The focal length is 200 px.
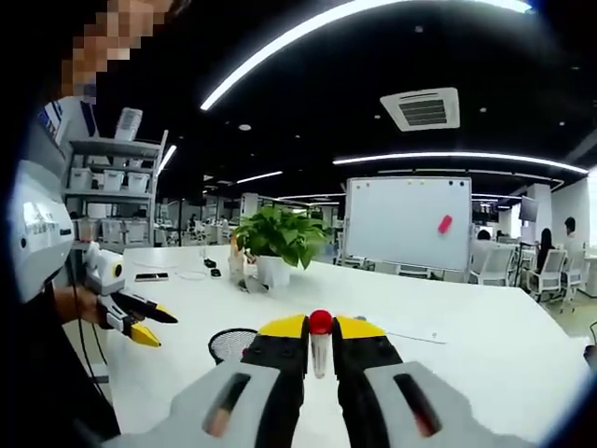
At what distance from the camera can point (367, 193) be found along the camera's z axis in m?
1.423

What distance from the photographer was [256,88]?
212.5 cm

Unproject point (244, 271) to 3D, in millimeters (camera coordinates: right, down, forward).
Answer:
(-326, 210, 891)

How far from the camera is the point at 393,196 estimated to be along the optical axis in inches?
51.16

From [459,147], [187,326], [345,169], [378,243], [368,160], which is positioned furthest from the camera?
[345,169]

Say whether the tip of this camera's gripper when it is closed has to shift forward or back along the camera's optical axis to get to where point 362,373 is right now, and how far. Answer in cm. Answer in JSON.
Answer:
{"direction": "back", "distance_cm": 7.2}

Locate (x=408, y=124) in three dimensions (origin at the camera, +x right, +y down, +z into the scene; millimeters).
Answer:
(1413, -1525, 2385)

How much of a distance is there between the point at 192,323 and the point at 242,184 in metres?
5.393

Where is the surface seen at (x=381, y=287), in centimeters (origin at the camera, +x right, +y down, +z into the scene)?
(30.5, 26.7, 80.3)

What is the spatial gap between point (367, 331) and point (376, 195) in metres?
1.393

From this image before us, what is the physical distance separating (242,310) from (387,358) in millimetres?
564

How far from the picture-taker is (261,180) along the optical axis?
207.68 inches

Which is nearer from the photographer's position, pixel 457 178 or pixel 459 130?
pixel 457 178

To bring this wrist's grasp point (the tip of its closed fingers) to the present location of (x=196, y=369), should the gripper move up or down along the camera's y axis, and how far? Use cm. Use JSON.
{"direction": "down", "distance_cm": 20.1}

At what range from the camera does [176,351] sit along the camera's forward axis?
0.882 ft

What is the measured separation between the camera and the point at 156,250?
1.219 meters

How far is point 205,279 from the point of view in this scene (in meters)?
0.769

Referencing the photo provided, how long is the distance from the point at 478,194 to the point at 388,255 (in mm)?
4458

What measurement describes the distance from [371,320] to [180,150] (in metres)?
5.345

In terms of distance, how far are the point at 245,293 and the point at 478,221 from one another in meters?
3.507

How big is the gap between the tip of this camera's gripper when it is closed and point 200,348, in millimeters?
364

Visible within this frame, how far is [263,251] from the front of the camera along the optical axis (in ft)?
2.393

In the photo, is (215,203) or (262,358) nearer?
(262,358)

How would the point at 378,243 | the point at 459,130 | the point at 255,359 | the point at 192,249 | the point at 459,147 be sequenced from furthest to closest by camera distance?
the point at 459,147
the point at 459,130
the point at 192,249
the point at 378,243
the point at 255,359

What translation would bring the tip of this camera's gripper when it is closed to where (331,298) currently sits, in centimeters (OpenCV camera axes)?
(5.8, 20.5, 56.3)

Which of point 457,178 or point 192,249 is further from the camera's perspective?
point 192,249

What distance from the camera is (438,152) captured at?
3112mm
